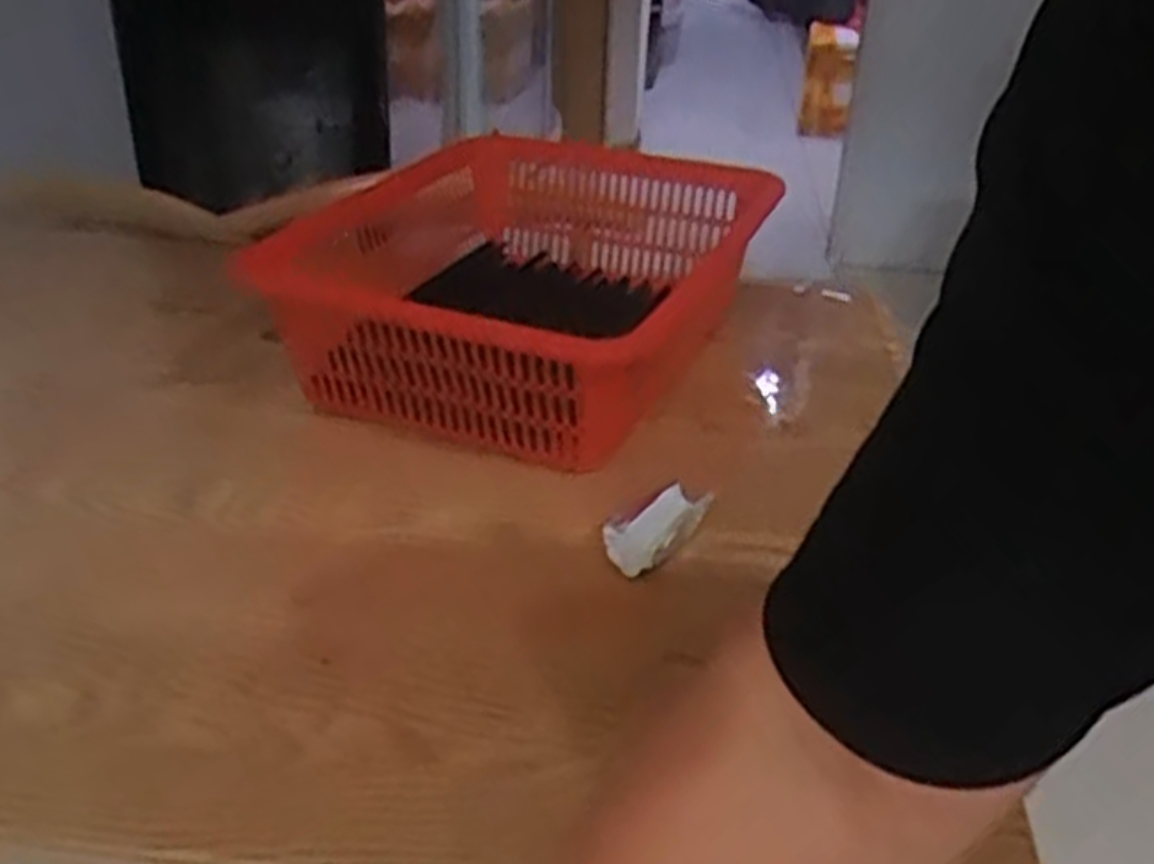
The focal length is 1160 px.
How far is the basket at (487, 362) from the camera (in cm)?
89.6
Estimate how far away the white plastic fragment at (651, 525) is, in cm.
70.7
